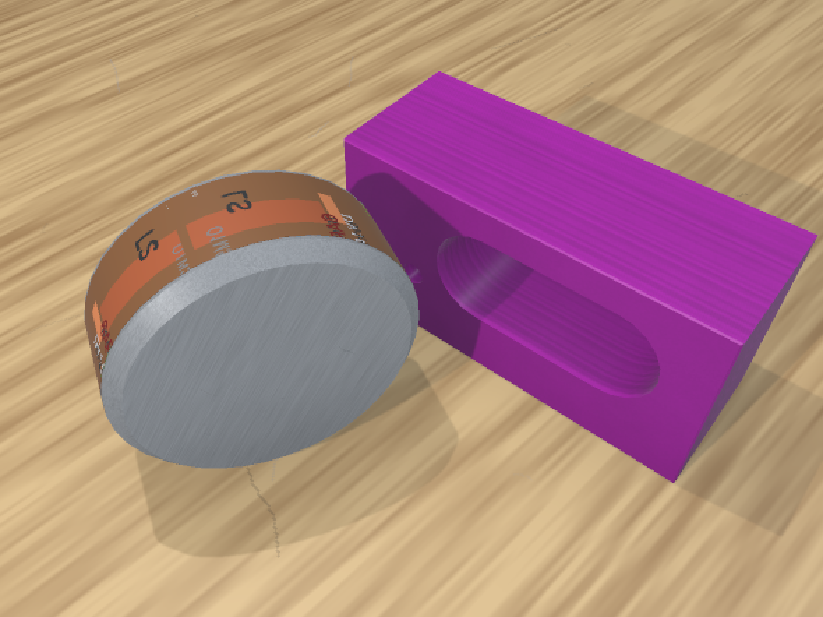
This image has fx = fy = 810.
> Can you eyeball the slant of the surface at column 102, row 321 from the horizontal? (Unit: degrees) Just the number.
59
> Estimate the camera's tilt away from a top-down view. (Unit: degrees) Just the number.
41
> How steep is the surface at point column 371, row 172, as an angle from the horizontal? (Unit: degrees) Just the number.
90
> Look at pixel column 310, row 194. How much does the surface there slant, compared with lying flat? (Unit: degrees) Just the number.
27
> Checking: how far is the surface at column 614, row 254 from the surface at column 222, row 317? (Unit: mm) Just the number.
100
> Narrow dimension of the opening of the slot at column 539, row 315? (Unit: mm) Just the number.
32
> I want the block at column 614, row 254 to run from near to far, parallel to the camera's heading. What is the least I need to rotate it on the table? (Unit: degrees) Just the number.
53
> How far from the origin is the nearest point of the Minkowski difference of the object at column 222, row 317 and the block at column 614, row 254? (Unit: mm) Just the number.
13
